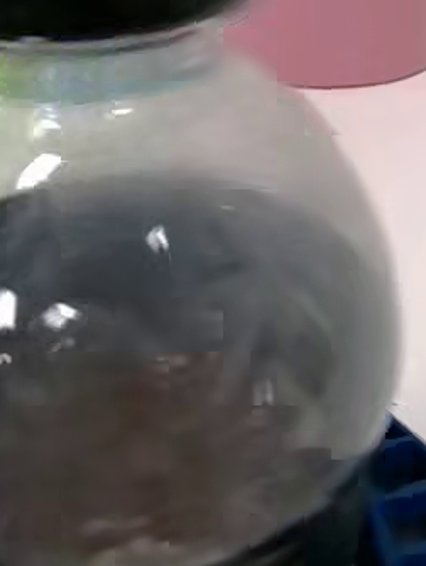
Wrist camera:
Can you estimate how far point x=305, y=78 is from point x=313, y=59 (centimeters)? approximately 1.3 centimeters
Is the gap between the camera and point x=345, y=169 smaller than 20 centimeters? Return a boolean. false
How far back from the lens is point x=323, y=70 (centimeters)? approximately 40.1 centimeters
Of point x=409, y=261 and point x=274, y=32, which has the smaller depth? point x=409, y=261
In this picture, how far from the camera is point x=313, y=59 (centimeters)? approximately 39.8 centimeters
What's the depth to point x=305, y=78 (centimeters)? approximately 40.7 centimeters
I'd like the distance from the camera to point x=416, y=159. [centimeters] approximately 34.1 centimeters
